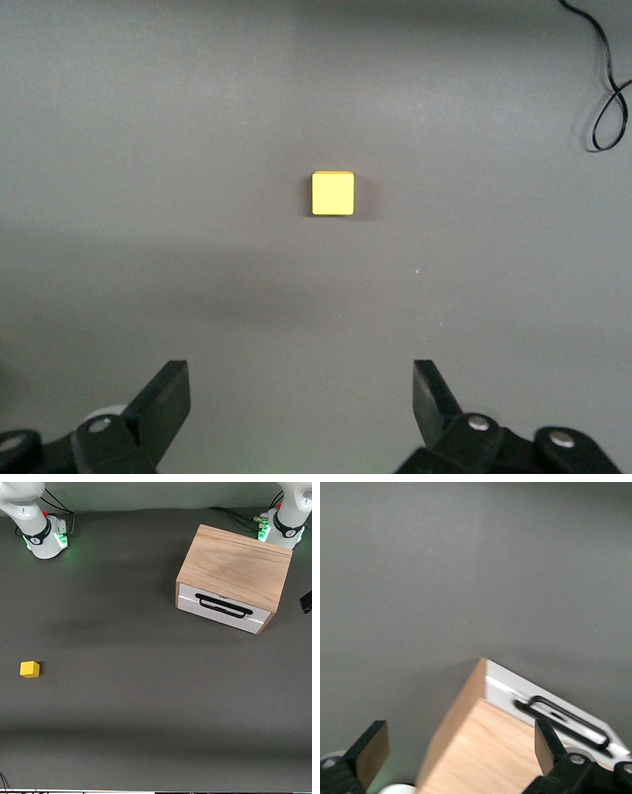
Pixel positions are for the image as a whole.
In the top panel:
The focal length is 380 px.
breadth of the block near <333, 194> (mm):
54
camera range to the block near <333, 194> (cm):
46.5
